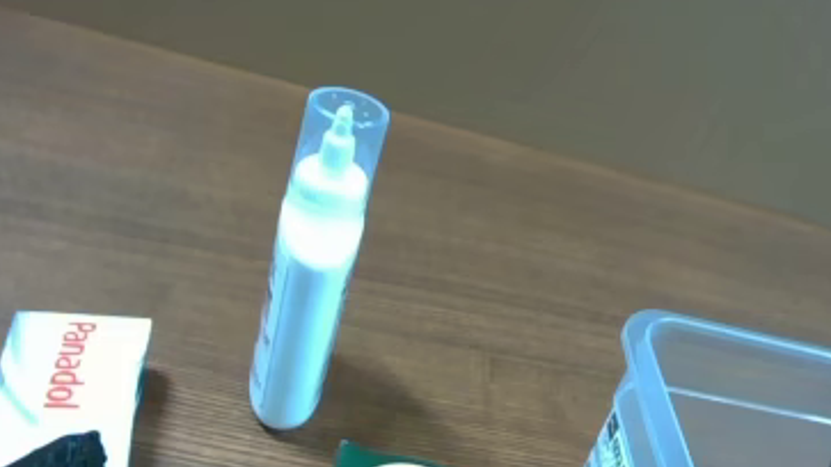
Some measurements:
The range from the camera to the bottle at <310, 264> is 26.2 cm.
Edge to edge, the bottle at <310, 264> spans 3.0 cm.
